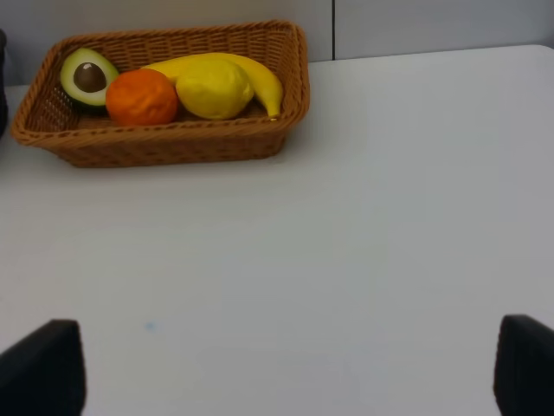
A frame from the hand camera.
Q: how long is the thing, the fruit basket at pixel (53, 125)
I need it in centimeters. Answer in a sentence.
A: End to end, the fruit basket at pixel (53, 125) spans about 29.6 cm.
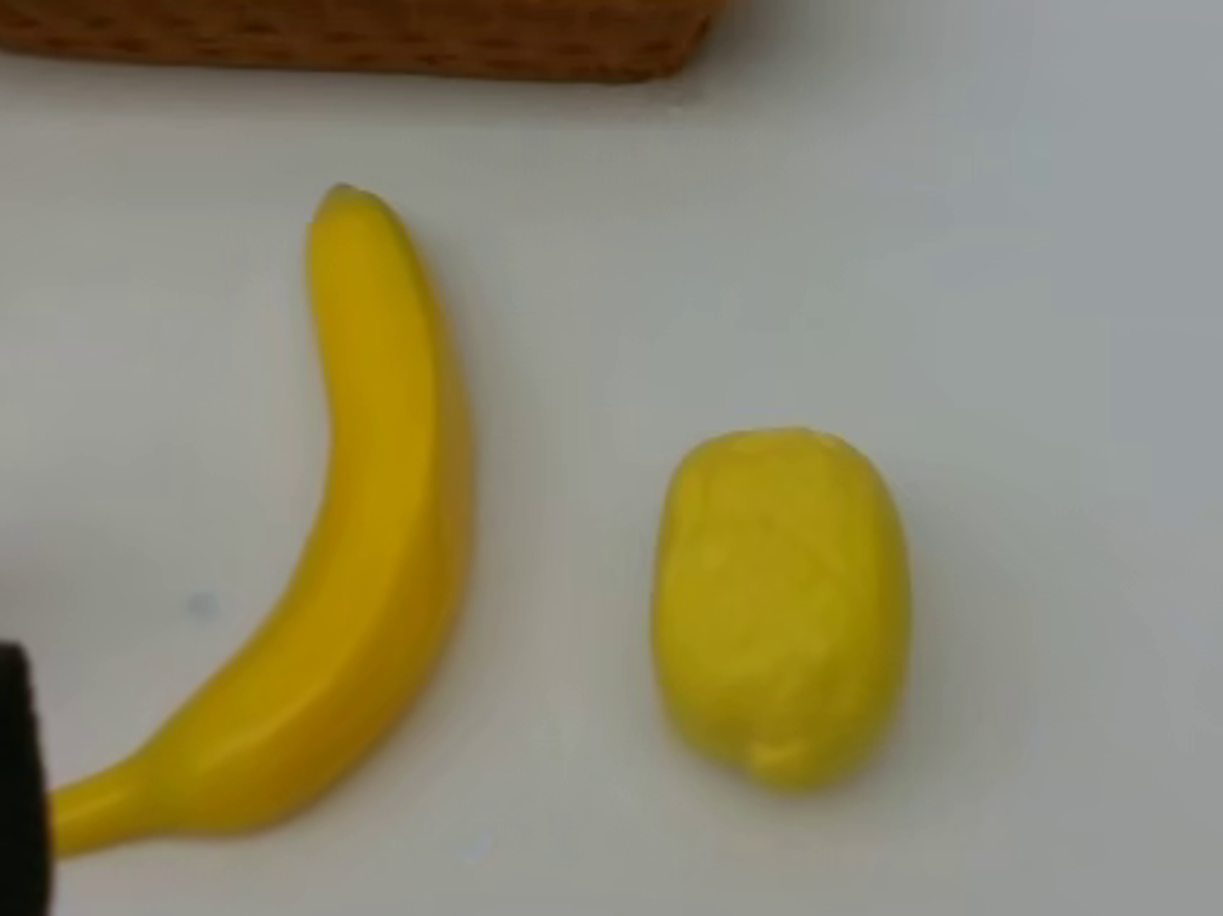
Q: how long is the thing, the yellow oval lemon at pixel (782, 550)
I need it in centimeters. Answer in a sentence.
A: End to end, the yellow oval lemon at pixel (782, 550) spans about 7.8 cm.
